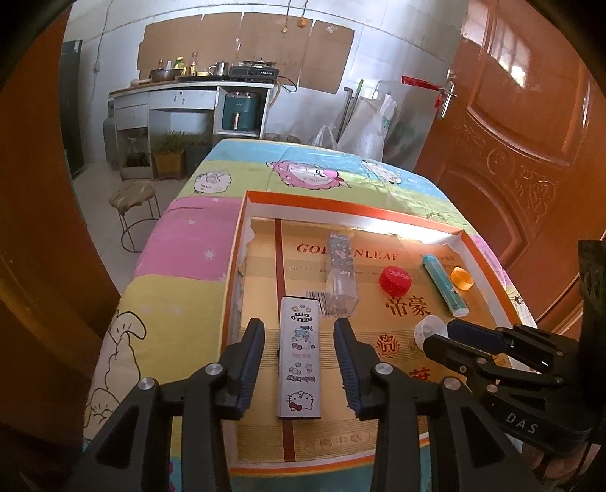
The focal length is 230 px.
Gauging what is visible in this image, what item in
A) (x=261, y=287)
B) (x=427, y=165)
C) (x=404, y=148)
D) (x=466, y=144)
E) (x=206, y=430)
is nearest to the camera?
(x=206, y=430)

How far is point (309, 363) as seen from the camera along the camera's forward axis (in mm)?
128

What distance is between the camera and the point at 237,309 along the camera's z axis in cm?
15.6

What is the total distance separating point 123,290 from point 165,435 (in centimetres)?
105.6

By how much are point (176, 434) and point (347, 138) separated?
158.3cm

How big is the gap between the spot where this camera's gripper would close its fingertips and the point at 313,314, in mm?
19

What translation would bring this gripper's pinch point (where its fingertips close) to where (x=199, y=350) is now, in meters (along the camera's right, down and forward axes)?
(-0.065, 0.021, 0.003)

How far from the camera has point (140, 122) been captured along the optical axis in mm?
1107

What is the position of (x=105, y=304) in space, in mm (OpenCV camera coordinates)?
(-148, 30, 128)

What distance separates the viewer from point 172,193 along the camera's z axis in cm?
136.8

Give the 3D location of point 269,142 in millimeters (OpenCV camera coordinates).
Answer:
(-69, -271, 461)

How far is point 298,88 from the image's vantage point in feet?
4.816

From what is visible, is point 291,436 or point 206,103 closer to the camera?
point 291,436

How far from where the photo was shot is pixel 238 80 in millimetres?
1040

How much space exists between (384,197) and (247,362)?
35.0cm

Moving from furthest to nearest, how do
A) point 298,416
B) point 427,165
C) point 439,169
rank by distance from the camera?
1. point 427,165
2. point 439,169
3. point 298,416

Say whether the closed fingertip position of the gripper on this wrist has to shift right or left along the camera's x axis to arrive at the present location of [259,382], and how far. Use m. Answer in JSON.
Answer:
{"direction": "left", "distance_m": 0.025}

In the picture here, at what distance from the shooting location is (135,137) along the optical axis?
121.4 centimetres

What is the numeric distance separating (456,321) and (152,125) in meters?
1.881

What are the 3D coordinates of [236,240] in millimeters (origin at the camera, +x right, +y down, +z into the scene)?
(-48, -18, 168)

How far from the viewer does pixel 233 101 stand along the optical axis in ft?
4.011

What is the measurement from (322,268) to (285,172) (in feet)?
0.702

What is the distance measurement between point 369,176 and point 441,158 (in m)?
0.623

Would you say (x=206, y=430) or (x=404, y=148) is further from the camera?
(x=404, y=148)

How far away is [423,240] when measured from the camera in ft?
0.918

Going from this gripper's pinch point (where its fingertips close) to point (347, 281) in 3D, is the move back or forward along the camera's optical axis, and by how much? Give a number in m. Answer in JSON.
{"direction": "forward", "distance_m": 0.039}

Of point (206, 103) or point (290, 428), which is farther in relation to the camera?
point (206, 103)
